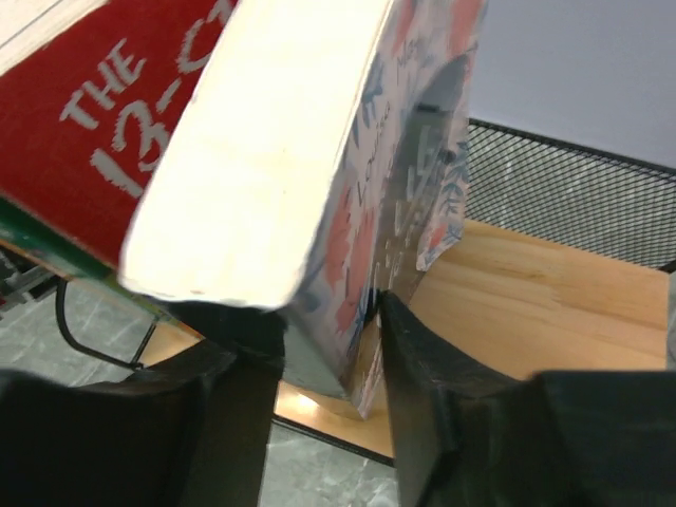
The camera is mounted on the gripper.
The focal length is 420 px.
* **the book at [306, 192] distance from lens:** 6.2 centimeters.
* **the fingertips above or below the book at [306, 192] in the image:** Below.
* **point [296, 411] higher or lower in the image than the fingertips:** Lower.
